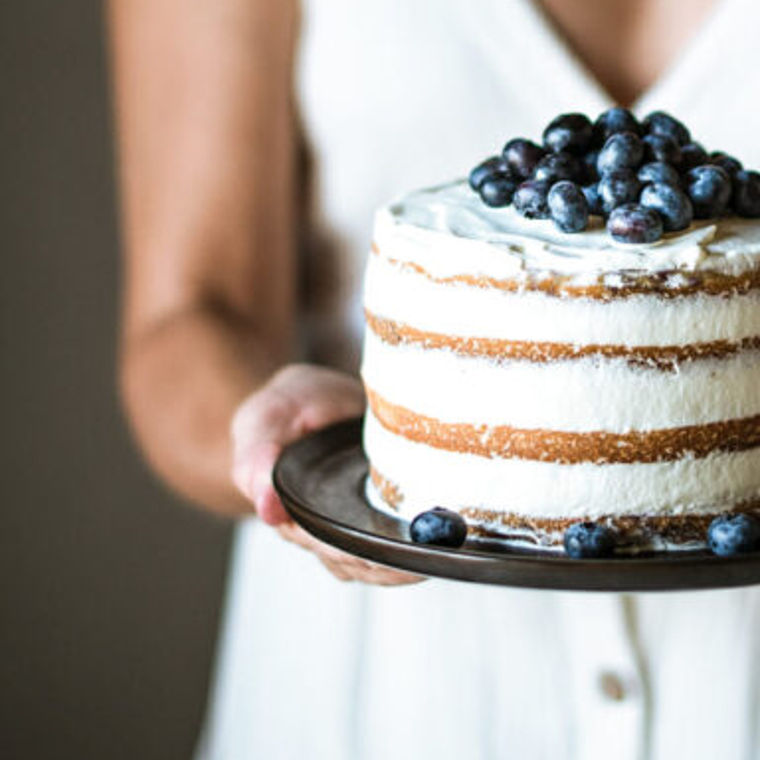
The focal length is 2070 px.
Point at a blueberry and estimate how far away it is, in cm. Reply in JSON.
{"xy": [438, 527], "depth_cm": 62.5}
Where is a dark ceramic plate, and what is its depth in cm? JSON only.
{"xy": [382, 539], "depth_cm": 60.4}
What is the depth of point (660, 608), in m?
0.821
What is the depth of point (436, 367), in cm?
64.0
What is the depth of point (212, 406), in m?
0.806
